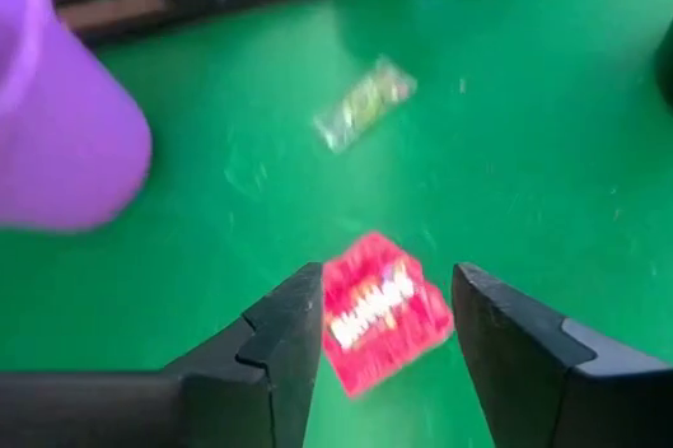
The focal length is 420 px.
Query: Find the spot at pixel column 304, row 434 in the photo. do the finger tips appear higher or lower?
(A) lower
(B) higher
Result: B
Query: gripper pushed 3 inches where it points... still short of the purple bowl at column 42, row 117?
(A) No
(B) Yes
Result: B
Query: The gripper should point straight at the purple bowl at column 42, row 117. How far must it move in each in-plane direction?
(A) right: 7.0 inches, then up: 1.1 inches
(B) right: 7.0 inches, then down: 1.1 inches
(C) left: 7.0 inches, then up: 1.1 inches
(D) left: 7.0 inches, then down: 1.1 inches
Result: C
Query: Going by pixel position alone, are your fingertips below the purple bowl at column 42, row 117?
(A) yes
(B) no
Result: A
